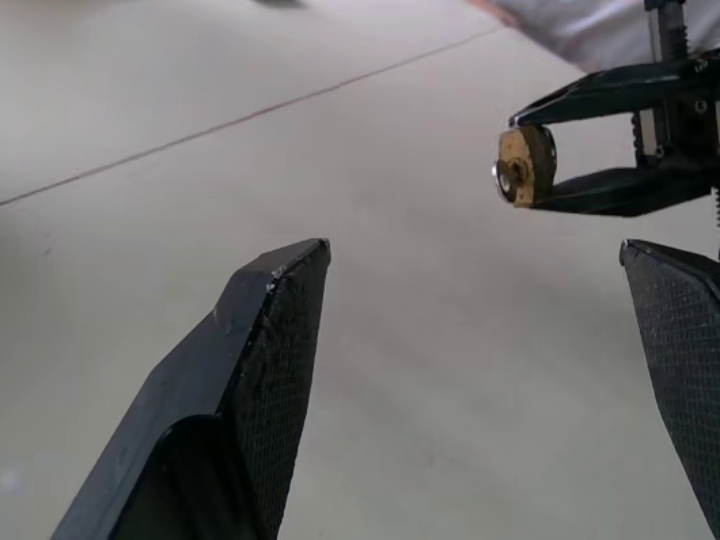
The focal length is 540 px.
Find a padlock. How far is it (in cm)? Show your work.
Pixel: (523, 166)
Endpoints: (525, 127), (525, 207)
Apparent size = 207 - 127 = 80 px
Physical size ≈ 2.7 cm
Depth = focal length * physical size / apparent size = 540 * 2.7 / 80 = 18.2 cm
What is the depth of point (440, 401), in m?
0.222
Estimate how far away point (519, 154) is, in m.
0.178
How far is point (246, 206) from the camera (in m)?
0.266
